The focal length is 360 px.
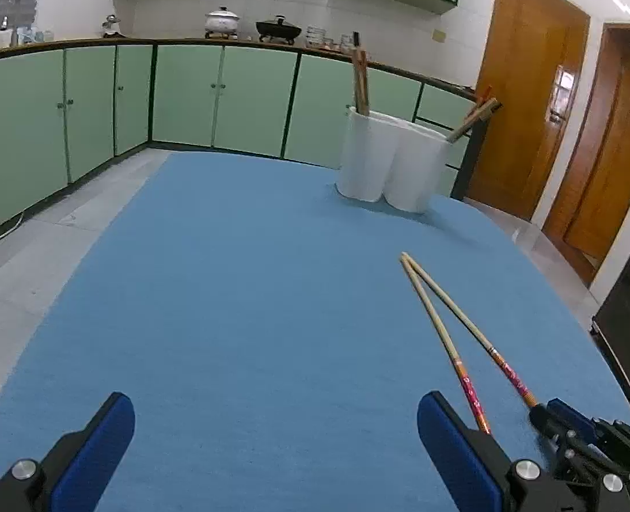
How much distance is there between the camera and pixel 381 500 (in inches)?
6.10

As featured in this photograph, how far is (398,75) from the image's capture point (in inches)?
74.08

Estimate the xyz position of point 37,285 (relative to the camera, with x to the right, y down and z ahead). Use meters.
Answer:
(-0.894, 0.067, 0.887)

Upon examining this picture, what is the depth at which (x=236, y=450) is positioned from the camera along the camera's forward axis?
0.538ft

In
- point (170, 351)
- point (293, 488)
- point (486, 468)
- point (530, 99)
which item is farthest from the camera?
point (530, 99)

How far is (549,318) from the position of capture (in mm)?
367

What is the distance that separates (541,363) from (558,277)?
2.110 metres

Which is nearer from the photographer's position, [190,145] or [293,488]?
[293,488]

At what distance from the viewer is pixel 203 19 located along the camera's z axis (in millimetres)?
2209

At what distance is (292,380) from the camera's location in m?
0.215

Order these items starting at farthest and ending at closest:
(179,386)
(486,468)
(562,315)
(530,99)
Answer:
(530,99) → (562,315) → (179,386) → (486,468)

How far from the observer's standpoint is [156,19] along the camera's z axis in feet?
7.181

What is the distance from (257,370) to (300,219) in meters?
0.229

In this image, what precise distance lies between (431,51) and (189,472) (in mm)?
2815

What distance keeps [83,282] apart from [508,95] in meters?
2.984

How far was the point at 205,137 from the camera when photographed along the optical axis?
7.184 ft

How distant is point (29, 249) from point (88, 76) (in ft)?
3.078

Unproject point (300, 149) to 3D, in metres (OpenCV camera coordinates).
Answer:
(-0.082, -0.679, 2.186)

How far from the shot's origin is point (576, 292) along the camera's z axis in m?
1.791

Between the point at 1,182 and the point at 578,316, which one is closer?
the point at 1,182

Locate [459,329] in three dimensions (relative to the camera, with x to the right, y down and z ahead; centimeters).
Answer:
(13.4, 6.4, 30.1)

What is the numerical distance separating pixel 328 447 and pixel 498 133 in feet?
9.636

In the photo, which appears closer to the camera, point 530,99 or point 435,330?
point 435,330
